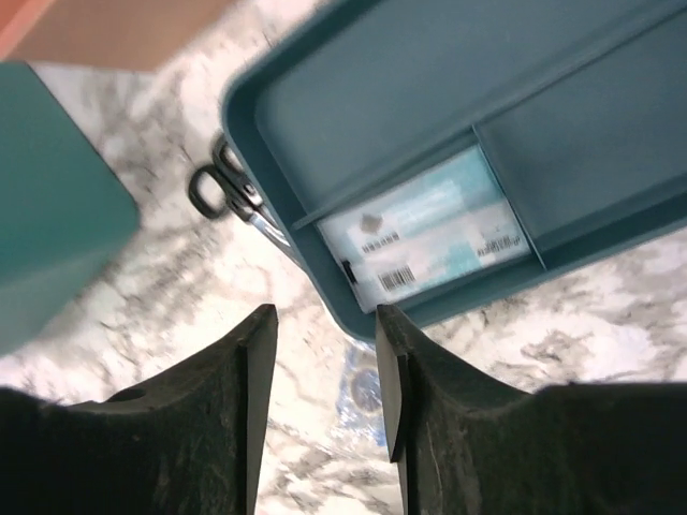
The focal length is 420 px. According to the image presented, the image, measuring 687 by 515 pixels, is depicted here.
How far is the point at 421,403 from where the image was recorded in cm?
6.8

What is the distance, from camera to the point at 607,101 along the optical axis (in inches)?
7.24

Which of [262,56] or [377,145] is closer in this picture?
[262,56]

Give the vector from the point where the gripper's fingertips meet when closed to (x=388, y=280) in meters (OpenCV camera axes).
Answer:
(0.031, -0.006, 0.090)

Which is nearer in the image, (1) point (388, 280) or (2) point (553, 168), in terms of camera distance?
(2) point (553, 168)

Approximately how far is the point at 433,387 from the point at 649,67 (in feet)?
0.601

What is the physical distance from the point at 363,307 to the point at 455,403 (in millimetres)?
188

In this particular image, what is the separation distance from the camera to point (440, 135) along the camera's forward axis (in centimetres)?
20.9

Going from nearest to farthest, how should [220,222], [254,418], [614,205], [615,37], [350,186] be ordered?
[254,418] → [615,37] → [614,205] → [350,186] → [220,222]

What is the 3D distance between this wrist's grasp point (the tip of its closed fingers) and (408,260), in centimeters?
9.3

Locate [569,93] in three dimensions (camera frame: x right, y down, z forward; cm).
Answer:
(10.0, -7.4, 18.7)

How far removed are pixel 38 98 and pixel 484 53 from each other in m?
0.265

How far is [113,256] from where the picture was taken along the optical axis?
1.001 ft

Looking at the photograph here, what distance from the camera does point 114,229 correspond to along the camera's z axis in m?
0.264

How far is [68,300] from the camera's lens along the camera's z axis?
329mm

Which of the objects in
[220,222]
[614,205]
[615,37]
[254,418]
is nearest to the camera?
[254,418]

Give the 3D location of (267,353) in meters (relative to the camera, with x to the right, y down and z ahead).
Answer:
(-0.022, 0.027, 0.122)

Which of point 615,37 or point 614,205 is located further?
point 614,205

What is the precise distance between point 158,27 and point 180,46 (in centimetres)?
2.8

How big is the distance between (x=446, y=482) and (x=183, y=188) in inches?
9.82

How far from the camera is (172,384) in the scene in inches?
3.13

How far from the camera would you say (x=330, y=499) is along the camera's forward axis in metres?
0.319

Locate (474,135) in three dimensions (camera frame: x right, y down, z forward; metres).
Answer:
(0.062, -0.059, 0.201)

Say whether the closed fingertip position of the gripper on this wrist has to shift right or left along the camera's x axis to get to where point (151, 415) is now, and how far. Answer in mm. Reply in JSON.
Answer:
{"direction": "left", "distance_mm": 16}

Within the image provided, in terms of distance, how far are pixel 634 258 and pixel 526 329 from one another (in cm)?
6.3

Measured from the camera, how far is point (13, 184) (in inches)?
8.41

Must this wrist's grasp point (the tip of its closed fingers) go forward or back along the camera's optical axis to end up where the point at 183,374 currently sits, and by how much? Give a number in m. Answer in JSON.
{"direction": "back", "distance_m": 0.065}
